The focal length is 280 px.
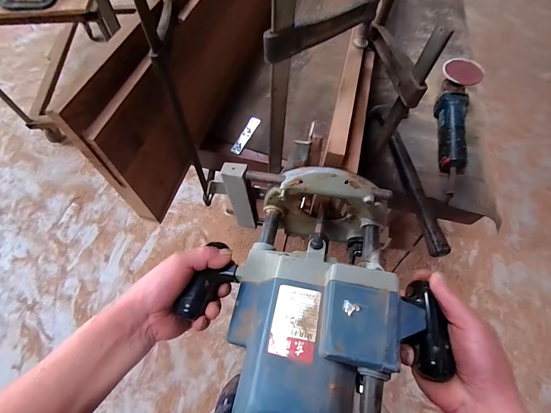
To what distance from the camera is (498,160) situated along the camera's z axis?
1598 millimetres

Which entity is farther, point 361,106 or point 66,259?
point 66,259

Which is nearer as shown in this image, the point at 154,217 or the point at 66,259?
the point at 154,217

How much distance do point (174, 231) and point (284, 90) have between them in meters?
1.19

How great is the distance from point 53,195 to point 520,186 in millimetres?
2486

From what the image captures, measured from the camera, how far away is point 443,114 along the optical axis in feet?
2.30

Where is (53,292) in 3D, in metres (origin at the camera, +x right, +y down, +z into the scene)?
(-0.975, 0.380, 1.233)

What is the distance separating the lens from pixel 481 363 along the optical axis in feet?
0.78

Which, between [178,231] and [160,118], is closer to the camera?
[160,118]

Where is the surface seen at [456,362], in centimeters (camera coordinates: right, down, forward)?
(16.0, 13.8, 24.8)

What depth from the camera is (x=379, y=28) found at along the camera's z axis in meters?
0.43

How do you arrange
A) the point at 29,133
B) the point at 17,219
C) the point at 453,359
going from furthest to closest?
1. the point at 29,133
2. the point at 17,219
3. the point at 453,359

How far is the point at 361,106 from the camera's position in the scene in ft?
1.31

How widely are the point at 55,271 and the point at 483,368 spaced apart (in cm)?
160.6

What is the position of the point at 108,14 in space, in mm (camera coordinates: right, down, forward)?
(-322, -372, 541)

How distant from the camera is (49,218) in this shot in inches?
56.46

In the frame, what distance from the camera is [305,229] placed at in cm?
40.8

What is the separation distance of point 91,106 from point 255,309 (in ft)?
1.12

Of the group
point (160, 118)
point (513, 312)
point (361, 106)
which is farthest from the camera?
point (513, 312)

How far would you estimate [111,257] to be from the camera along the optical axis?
1343 mm

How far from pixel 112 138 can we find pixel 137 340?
0.908 ft

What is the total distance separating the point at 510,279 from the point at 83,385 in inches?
65.19

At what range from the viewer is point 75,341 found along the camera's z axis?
0.848 ft
